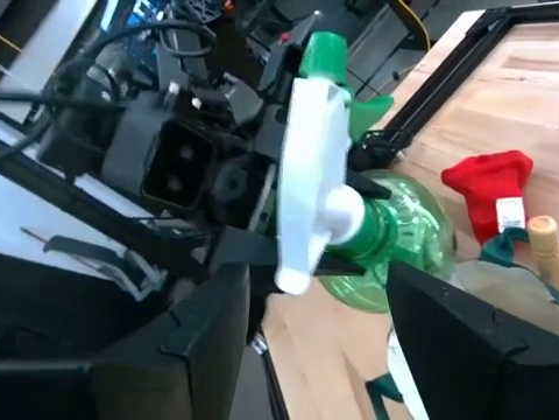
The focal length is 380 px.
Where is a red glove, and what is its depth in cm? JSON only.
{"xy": [487, 179], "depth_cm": 45.6}
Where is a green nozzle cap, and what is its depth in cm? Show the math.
Position in the image: (324, 57)
Edges: (322, 76), (331, 33)
Apparent span = √((331 − 322)² + (76 − 33)²) = 44 px
True span ≈ 1.5 cm
Depth = focal length × true span ÷ apparent span = 380 × 1.5 ÷ 44 = 13.0 cm
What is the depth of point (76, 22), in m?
3.16
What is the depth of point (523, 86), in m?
0.58
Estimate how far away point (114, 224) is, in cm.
63.5
